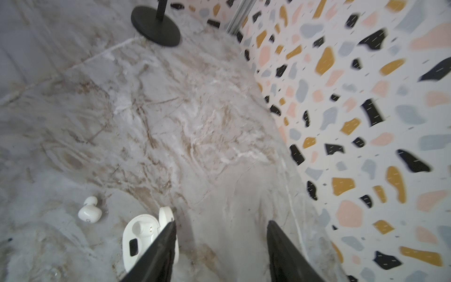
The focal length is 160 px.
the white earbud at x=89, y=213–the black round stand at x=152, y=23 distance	0.386 m
